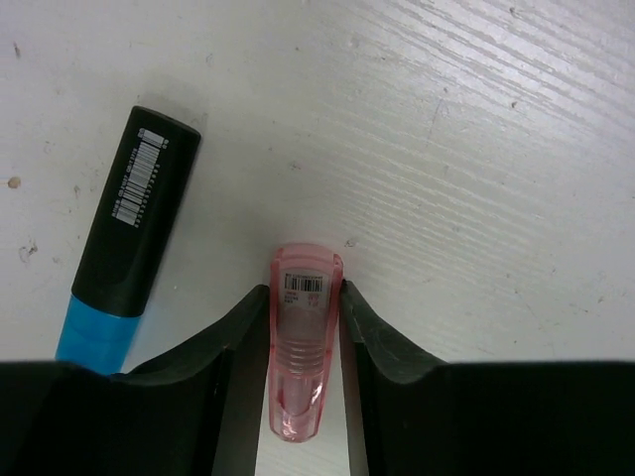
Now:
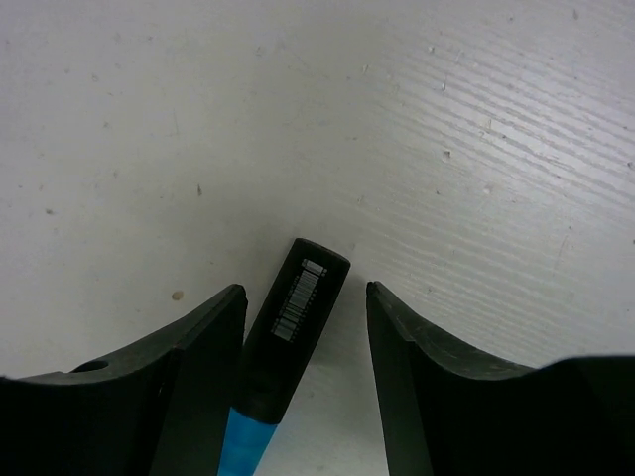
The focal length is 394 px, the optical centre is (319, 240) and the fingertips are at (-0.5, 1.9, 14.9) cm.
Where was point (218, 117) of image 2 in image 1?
out of view
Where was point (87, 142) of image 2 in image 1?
out of view
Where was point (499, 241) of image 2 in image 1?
[367, 107]
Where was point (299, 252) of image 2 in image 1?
[136, 122]
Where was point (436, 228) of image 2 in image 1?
[296, 92]
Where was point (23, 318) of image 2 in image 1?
out of view
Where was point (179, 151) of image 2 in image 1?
out of view
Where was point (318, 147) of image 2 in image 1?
out of view
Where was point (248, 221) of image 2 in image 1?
[82, 90]
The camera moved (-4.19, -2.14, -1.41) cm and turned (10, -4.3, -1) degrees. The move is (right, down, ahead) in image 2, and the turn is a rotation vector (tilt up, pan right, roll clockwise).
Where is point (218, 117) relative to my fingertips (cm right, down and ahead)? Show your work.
In image 1: out of view, so can't triangulate
Depth by eye ≈ 15.9 cm
Right of the camera = (x − centre x) × depth / focal length = (218 − 319) × 15.9 / 394 = -4.1 cm
Down from the camera = (y − centre y) × depth / focal length = (117 − 240) × 15.9 / 394 = -5.0 cm
Offset = (right, down, depth) − fingertips = (-4.1, -5.0, 15.9) − (-0.5, 1.9, 14.9) = (-3.6, -6.9, 1.0) cm
Would the fingertips close on that exact spot? no
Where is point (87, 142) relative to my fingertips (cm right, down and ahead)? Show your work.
In image 1: out of view, so can't triangulate
Depth by eye ≈ 16.8 cm
Right of the camera ≈ -10.0 cm
Down from the camera ≈ -4.3 cm
Offset = (right, down, depth) − fingertips = (-10.0, -4.3, 16.8) − (-0.5, 1.9, 14.9) = (-9.5, -6.2, 1.9) cm
Would the fingertips close on that exact spot? no
